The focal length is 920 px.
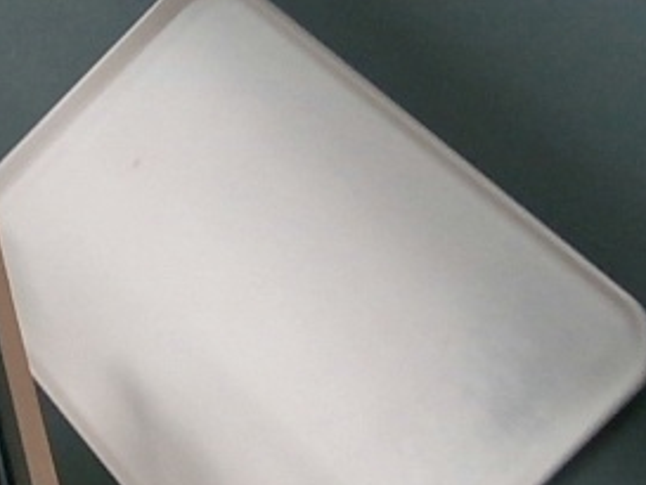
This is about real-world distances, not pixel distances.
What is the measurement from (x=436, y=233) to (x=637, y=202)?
0.352 feet

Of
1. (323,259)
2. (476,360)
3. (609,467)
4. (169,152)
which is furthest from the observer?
(169,152)

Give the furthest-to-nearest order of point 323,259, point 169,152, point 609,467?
point 169,152 → point 323,259 → point 609,467

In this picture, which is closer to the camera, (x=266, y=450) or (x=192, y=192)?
(x=266, y=450)

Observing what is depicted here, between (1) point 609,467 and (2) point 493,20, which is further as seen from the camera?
(2) point 493,20

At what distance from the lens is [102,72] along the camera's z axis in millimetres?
610

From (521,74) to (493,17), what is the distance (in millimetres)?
42

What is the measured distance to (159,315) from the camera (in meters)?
0.548

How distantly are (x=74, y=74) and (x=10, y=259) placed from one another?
0.134 metres

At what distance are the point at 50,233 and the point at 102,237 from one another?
1.48 inches

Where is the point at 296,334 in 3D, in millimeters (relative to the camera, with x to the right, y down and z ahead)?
(-16, 54, 527)

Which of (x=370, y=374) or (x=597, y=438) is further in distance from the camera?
(x=370, y=374)

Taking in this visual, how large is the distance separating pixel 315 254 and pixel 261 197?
2.01 inches

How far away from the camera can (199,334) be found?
53.9 cm

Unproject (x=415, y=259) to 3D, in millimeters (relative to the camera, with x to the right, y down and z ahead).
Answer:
(51, 10, 527)

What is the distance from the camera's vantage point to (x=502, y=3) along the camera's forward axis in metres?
0.566

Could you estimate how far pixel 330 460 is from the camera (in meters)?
0.501

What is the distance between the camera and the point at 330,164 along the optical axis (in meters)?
0.556

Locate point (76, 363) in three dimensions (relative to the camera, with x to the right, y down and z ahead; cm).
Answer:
(-15.2, 7.5, 55.0)

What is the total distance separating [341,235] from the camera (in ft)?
1.771

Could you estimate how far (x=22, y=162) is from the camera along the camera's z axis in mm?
602

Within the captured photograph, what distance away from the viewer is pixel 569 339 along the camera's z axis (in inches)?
19.48

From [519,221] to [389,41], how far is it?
14.1 centimetres
